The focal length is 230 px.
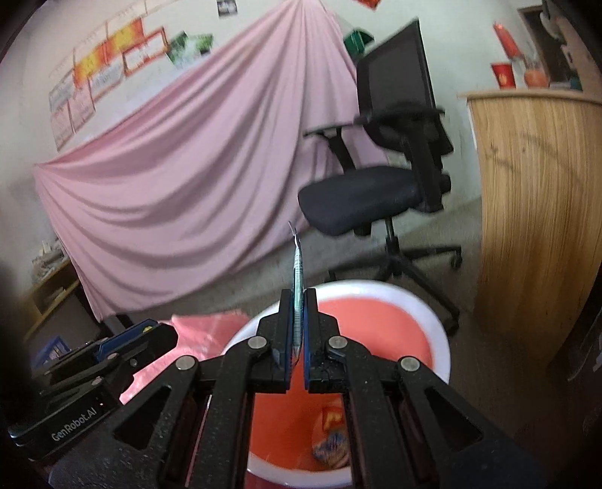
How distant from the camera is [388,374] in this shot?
0.068 metres

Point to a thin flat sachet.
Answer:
[296,263]

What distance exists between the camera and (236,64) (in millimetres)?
800

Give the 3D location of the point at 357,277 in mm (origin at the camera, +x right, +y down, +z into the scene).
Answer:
(290, 177, 1081)

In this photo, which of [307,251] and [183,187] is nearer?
[183,187]

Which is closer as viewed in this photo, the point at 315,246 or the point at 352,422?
the point at 352,422

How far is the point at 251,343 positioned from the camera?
7.9 cm

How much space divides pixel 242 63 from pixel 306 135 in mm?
475

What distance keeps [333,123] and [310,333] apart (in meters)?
1.037

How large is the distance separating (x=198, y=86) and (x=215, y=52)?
0.674 ft

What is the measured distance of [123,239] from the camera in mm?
944

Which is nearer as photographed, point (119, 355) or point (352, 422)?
point (352, 422)

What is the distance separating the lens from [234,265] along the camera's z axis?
1.083 m

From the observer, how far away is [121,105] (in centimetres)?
78.4

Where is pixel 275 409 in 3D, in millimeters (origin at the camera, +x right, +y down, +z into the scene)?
(-35, 274, 301)

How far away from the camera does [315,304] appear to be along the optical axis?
0.361 ft

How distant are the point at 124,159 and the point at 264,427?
1.194m

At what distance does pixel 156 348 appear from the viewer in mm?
110
